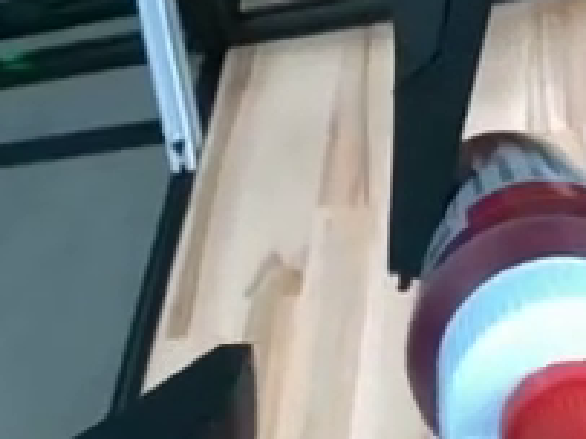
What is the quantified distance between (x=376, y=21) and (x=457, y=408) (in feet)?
1.978

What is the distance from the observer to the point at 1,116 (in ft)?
7.527

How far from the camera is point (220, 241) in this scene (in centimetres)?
62.3

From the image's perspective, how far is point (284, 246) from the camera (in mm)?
597

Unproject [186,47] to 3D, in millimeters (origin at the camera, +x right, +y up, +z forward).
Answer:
(-78, 130, 727)

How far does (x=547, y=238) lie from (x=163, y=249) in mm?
550

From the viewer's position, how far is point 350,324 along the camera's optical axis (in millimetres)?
545

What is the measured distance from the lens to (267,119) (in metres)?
0.666

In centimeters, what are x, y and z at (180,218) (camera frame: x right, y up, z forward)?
(-7.4, 0.1, 65.0)

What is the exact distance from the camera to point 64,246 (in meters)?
1.965

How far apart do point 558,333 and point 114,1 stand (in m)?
0.745

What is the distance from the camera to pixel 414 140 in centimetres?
13.6

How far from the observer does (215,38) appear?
72.1 cm

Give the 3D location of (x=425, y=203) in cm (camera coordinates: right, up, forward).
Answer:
(2.0, 0.2, 13.8)

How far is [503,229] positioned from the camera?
0.106 m
